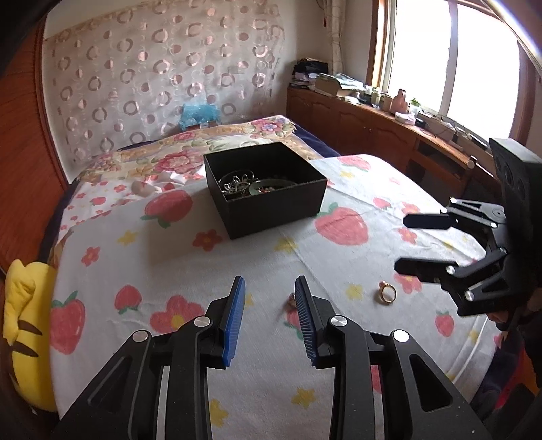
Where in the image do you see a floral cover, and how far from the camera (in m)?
[189, 149], 1.059 m

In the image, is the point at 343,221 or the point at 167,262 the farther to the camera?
the point at 343,221

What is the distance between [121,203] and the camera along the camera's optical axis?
67.7 cm

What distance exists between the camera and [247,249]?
0.233m

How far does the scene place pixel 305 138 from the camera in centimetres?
119.4

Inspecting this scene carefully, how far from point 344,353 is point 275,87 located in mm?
2352

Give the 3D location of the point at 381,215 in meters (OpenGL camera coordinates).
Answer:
(0.172, 0.023, -0.290)

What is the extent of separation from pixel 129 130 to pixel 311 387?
215.7 cm

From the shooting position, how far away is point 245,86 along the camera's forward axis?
66.71 inches

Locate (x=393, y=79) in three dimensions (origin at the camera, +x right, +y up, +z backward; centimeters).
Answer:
(116.4, 142.9, -131.4)

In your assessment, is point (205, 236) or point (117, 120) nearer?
point (205, 236)

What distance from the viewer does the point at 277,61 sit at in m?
1.606

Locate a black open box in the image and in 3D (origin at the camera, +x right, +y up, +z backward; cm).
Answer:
[271, 217], at (0.1, 1.5, -24.3)

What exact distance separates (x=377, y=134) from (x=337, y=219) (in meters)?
1.351

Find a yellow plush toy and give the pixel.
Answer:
(20, 322)

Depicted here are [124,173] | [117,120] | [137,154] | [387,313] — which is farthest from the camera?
[117,120]

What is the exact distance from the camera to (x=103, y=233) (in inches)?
9.23

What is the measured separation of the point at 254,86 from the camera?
5.637ft

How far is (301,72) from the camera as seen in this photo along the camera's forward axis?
168.8cm

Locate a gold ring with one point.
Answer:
(385,293)

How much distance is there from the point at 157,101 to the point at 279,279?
2.007m

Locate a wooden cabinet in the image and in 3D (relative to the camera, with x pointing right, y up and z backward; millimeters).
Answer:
[372,129], at (742, 734, -1253)
